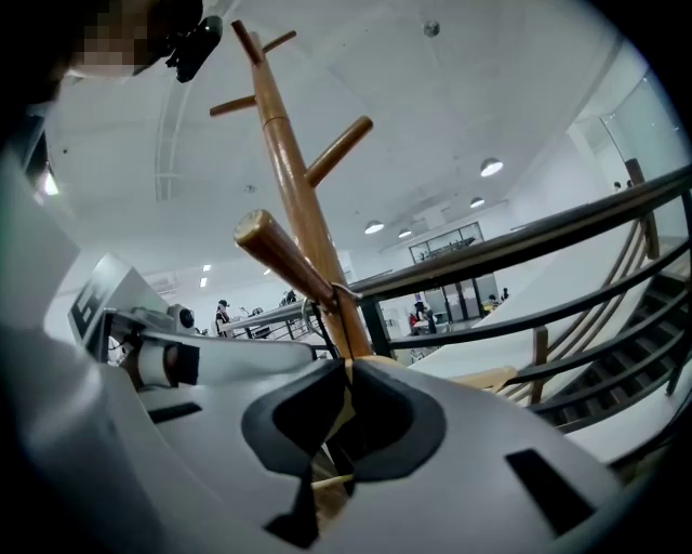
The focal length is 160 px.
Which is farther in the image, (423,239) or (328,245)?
(423,239)

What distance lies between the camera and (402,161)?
3.04m

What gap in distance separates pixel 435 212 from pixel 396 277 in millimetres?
5685

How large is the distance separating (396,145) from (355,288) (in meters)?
3.47

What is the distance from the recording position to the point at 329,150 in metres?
0.13

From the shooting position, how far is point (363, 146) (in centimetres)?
256.3

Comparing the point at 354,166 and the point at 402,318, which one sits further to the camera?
the point at 402,318

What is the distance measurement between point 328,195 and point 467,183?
13.610 ft

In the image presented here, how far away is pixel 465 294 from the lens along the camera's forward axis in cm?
566.2

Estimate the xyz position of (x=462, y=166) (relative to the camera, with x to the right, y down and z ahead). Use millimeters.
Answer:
(2954, -2830, 3159)

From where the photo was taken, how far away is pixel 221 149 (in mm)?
1611

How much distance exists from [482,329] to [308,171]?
51.8cm

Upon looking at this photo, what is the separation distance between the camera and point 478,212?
15.518 feet

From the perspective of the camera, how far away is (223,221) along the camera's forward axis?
2.81 m

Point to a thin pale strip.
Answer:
(346, 410)

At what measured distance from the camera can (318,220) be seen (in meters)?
0.13

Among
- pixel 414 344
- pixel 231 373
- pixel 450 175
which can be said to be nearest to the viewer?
pixel 231 373

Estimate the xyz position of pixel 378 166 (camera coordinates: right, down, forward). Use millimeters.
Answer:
(704, -2395, 3088)
